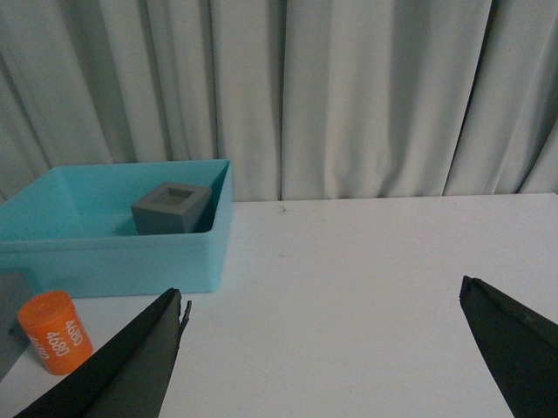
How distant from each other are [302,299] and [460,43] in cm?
44.8

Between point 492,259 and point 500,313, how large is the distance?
51.5 centimetres

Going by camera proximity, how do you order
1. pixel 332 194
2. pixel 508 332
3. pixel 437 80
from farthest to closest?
pixel 332 194
pixel 437 80
pixel 508 332

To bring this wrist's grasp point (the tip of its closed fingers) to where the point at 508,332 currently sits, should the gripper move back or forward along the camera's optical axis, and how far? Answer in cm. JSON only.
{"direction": "back", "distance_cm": 1.9}

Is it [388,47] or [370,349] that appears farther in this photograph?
[388,47]

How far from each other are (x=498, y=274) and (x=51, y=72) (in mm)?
744

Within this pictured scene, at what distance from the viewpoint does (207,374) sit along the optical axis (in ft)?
1.211

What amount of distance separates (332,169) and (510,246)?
0.320 m

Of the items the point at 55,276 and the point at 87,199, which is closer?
the point at 55,276

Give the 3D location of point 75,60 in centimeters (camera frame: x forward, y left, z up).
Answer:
(54.6, 32.5, 24.3)

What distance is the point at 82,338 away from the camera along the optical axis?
369 mm

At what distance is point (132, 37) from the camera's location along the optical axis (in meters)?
0.518

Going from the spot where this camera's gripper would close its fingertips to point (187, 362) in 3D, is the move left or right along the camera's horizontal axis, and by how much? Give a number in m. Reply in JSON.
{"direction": "left", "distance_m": 0.109}

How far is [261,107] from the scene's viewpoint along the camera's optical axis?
1.942 feet

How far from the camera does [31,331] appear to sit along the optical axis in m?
0.333

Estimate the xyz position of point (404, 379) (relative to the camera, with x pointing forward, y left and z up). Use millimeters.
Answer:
(359, -129, -173)

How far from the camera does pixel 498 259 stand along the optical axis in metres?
0.521

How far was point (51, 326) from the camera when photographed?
0.336m

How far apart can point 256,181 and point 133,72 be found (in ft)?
0.909

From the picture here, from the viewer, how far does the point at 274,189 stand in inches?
26.97

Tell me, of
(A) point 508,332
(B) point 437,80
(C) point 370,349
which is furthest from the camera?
(B) point 437,80

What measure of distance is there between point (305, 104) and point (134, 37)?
0.281 meters

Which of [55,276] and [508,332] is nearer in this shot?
[508,332]

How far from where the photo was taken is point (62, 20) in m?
0.516

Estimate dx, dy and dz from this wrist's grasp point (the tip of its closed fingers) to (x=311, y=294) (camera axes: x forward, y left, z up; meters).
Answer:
(0.367, -0.035, -0.087)

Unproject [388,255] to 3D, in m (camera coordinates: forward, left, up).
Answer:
(0.535, -0.168, -0.066)

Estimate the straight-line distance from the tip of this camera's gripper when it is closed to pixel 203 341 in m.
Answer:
0.345
